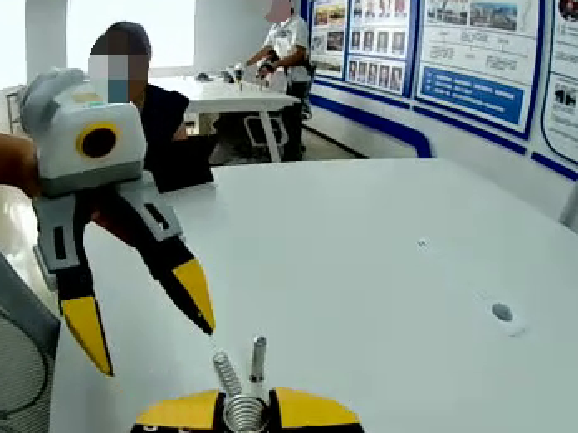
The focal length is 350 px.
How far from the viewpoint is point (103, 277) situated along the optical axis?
1.481 ft

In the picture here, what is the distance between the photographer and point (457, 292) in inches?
19.63

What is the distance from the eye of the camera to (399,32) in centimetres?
285.4

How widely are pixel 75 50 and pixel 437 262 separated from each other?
15.848ft

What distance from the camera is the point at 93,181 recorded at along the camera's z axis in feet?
0.70

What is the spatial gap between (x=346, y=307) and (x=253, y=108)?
2.03 metres

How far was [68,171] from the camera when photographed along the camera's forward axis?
19.3cm

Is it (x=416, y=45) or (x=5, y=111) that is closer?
(x=416, y=45)

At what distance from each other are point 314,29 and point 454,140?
9.022 feet

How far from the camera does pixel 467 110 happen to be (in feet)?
7.69

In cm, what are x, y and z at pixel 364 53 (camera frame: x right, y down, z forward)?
(84.2, -173.2, 341.6)

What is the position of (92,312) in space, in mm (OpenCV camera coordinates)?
(-109, 54, 169)

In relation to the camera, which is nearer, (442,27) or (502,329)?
(502,329)

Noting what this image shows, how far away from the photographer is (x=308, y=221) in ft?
2.20

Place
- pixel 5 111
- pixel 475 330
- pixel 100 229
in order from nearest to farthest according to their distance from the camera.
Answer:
pixel 475 330 → pixel 100 229 → pixel 5 111

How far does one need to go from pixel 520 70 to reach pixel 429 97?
95.9 centimetres

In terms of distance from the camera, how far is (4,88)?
328.1cm

